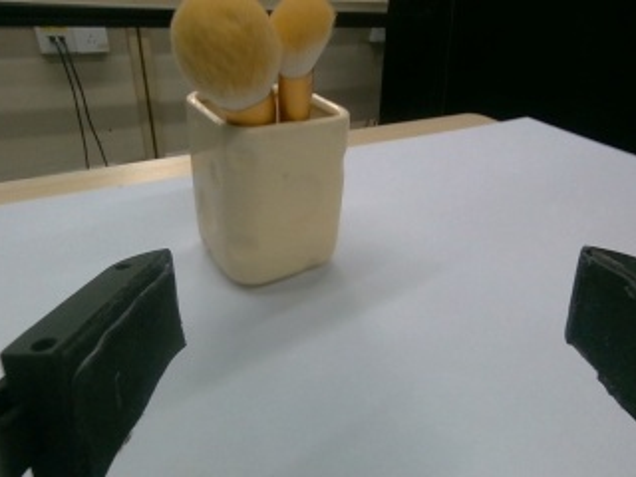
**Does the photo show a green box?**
No.

**what depth is the point at (34, 140) at**
126.8 cm.

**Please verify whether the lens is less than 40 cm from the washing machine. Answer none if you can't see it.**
none

**In this image, is the point at (533, 436) over 28 cm away from the camera?**
No.

**Can the camera see the cup right now?**
Yes.

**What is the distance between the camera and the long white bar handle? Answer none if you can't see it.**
none

